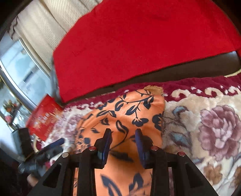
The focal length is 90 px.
Tell me how far it is between pixel <121, 57> and the red cloth at pixel <143, 45>. Give it in centimetres.
Answer:
About 11.0 cm
Can you tell me which is farther away, the red printed packet at pixel <43, 117> or pixel <136, 174>?
Answer:
The red printed packet at pixel <43, 117>
Ranking the orange garment at pixel <125, 111> and the red cloth at pixel <143, 45> by distance from the camera, which comes out farther?
Answer:
The red cloth
Estimate the camera's range to pixel <133, 84>. Give it in centimetres.
Answer:
About 37.3 cm
I need the actual distance from pixel <120, 99> to the red printed packet at pixel <43, 117>, not the on-screen one. Give it in centimetres.
Answer:
About 65.7 cm
Tell me the distance between the camera and pixel <120, 99>. Give it in centimetres.
Answer:
About 19.4 cm
I need to know which of pixel <121, 57> and pixel <104, 158> is farther from the camera.
Answer:
Pixel <121, 57>
In this picture, how far from the camera is pixel <173, 56>? Give it in centimetres.
Answer:
About 26.3 cm
